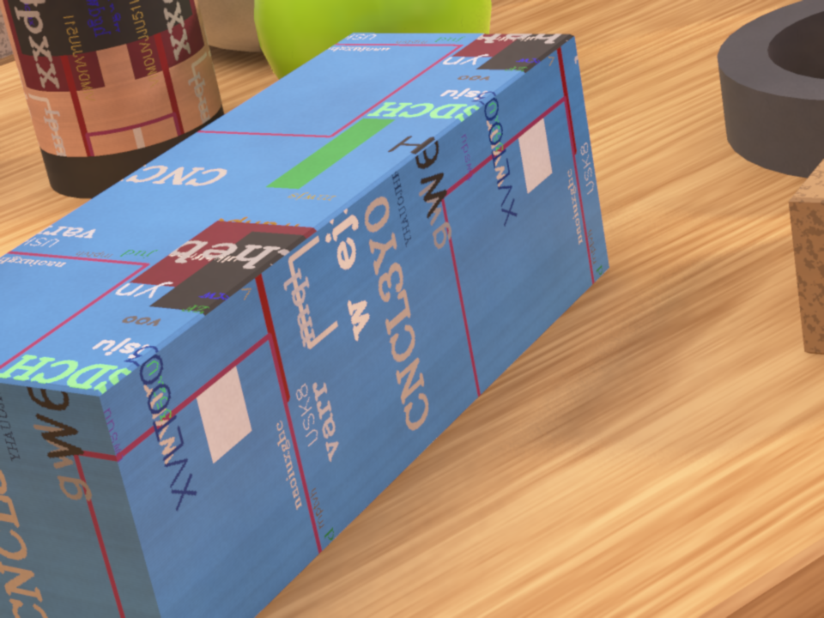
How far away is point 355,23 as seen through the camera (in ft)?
1.996

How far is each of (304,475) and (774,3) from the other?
36.0 centimetres

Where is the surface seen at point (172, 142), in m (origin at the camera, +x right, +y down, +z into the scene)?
(-0.078, -0.054, 0.629)

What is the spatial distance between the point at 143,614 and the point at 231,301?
6.2 centimetres

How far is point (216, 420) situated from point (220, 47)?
39.8cm

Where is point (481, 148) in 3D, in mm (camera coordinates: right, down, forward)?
(16, -37, 450)

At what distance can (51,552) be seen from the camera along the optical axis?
0.372 metres

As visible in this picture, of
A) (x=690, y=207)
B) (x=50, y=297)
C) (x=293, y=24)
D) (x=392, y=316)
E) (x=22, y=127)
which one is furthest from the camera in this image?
(x=22, y=127)

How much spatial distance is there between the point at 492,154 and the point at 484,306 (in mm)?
36

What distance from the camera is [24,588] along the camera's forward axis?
1.254 feet

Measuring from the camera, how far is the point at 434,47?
493mm

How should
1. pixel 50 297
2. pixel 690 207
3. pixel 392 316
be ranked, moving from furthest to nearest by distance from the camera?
pixel 690 207 → pixel 392 316 → pixel 50 297

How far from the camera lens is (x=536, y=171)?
1.550ft

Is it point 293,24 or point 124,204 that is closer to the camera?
point 124,204

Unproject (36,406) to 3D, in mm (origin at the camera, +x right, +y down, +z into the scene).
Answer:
(-69, 18, 354)

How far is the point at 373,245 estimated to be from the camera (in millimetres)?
415

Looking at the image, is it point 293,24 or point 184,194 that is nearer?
point 184,194

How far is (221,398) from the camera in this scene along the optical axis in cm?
37.4

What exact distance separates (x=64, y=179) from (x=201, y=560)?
0.951ft

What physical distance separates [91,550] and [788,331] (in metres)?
0.183

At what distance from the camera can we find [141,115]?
24.47 inches

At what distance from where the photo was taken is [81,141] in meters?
0.625
